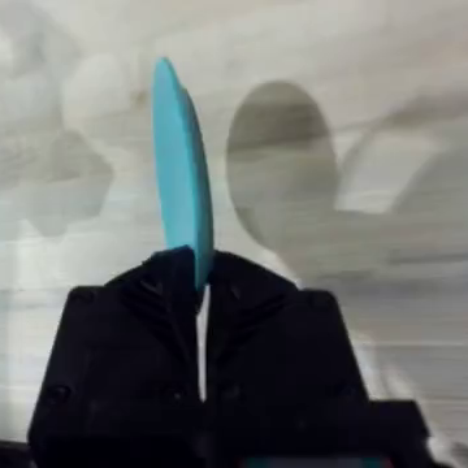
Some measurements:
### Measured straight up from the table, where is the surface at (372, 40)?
It's 0.0 inches up.

